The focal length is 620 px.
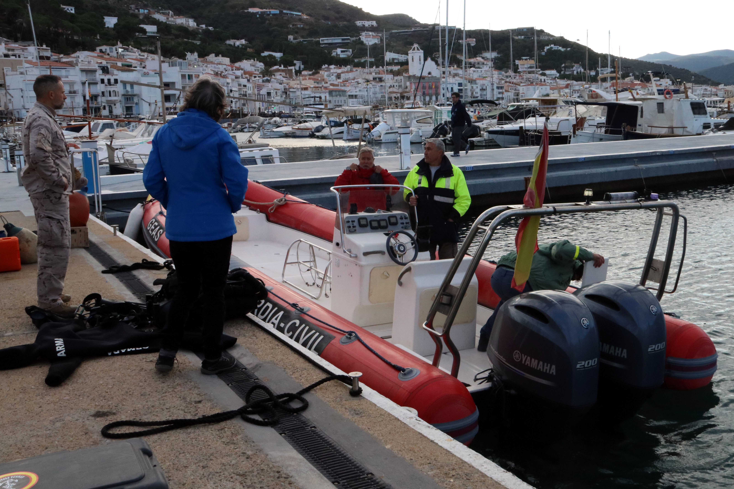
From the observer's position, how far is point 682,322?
4.37m

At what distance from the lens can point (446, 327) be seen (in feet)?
11.3

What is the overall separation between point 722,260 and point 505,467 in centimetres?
658

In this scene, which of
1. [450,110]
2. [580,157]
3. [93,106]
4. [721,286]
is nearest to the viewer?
[721,286]

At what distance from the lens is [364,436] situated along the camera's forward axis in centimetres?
251

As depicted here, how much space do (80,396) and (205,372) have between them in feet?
1.92

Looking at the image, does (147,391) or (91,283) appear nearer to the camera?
(147,391)

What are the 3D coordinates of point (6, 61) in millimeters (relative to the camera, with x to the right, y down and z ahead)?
(-41781, -21173, 71247)

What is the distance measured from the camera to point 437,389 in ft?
10.8

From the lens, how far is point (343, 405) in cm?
281

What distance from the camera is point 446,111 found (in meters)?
35.6

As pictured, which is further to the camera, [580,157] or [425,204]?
[580,157]

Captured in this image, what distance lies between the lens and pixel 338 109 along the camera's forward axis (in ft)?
79.0

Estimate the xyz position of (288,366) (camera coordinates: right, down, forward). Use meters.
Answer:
(-0.42, 0.65, 3.26)

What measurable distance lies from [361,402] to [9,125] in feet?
129

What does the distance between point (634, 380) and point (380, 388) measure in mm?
1388

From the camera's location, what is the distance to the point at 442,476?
2.20 m

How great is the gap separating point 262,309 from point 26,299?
5.57ft

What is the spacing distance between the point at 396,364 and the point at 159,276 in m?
2.62

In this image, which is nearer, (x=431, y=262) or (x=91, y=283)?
(x=431, y=262)

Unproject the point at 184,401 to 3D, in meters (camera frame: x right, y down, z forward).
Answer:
(-0.84, 0.72, 2.81)

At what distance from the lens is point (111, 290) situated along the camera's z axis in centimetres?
472

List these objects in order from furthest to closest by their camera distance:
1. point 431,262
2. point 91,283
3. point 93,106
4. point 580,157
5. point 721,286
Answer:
point 93,106 → point 580,157 → point 721,286 → point 91,283 → point 431,262
